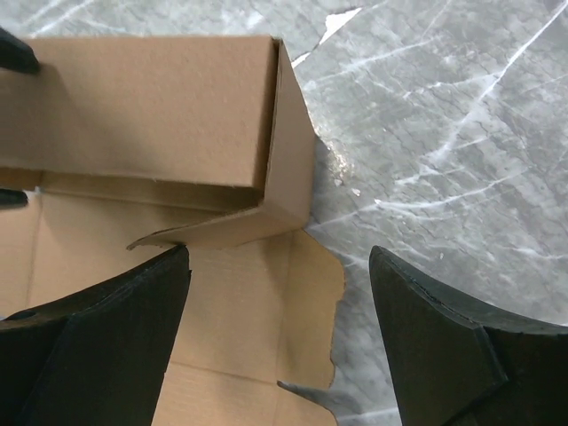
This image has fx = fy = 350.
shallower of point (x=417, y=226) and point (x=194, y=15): point (x=417, y=226)
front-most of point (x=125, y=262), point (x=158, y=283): point (x=158, y=283)
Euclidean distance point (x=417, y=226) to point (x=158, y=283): 132 mm
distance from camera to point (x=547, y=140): 173 mm
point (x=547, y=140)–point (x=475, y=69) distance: 51 mm
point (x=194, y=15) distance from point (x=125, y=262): 159 mm
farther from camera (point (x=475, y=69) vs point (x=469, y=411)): point (x=475, y=69)
